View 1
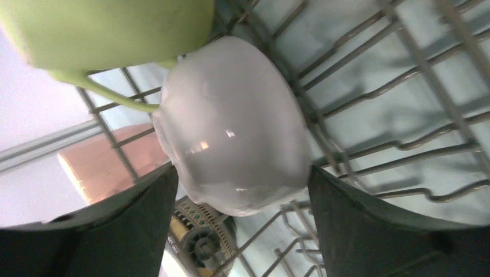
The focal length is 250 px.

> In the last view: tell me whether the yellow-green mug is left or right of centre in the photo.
left
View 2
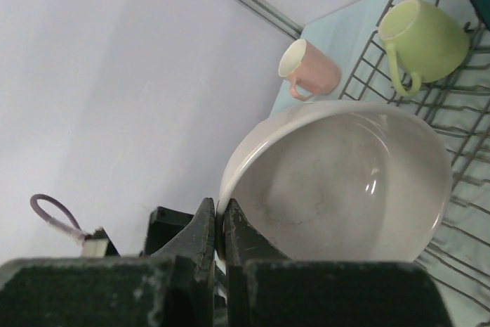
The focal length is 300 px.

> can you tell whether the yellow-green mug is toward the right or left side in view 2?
right
